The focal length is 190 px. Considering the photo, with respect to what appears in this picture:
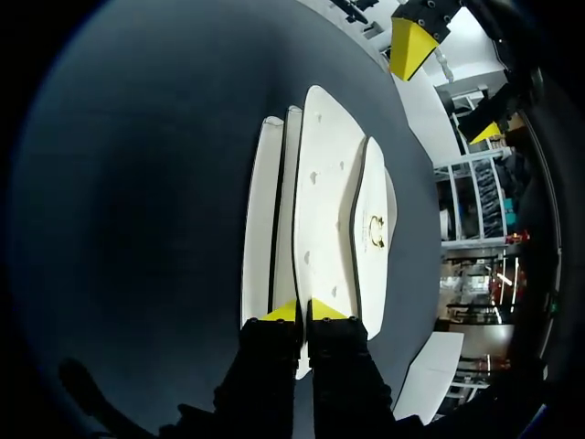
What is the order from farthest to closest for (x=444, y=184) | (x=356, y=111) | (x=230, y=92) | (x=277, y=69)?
(x=444, y=184), (x=356, y=111), (x=277, y=69), (x=230, y=92)

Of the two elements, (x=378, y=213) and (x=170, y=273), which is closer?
(x=170, y=273)

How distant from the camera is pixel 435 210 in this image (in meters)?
0.584

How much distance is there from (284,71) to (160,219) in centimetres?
21.1

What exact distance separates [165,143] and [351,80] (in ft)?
1.121

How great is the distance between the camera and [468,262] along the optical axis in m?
2.207

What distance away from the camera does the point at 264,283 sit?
0.132m

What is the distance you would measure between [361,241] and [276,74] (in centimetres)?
20.3

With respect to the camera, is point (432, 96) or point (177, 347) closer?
point (177, 347)

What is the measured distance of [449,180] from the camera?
2278 mm

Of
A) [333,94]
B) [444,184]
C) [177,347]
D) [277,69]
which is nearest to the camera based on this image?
[177,347]

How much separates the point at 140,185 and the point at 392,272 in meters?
0.340

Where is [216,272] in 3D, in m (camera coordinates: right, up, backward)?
(-0.061, -0.031, -0.122)

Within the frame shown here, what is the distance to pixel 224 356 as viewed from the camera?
11.5 centimetres

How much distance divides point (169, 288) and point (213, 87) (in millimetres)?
165

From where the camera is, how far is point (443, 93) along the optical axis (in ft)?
5.731

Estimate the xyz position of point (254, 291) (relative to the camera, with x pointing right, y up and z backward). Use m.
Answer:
(-0.036, -0.046, -0.132)

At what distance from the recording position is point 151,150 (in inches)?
3.72

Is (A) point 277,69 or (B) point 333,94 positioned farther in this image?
(B) point 333,94

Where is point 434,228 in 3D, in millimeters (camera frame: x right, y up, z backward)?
(446, -3, -551)

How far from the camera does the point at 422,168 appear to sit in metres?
0.516

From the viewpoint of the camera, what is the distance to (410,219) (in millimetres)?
371

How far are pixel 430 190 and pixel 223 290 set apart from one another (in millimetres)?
669
